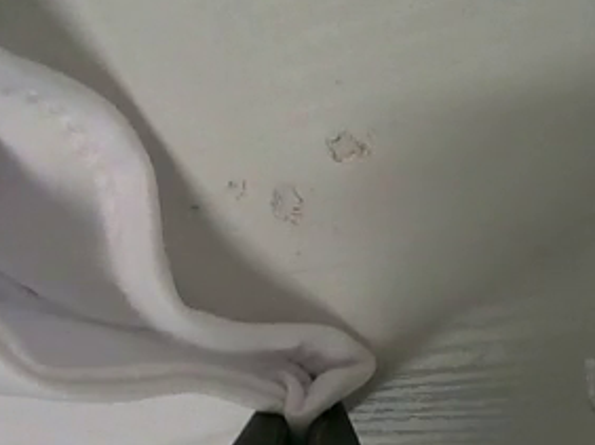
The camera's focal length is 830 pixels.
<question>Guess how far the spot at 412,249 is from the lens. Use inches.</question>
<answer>around 4.4 inches</answer>
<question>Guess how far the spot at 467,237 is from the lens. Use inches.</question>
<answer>around 4.2 inches</answer>
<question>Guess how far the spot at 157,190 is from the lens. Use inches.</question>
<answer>around 4.8 inches</answer>
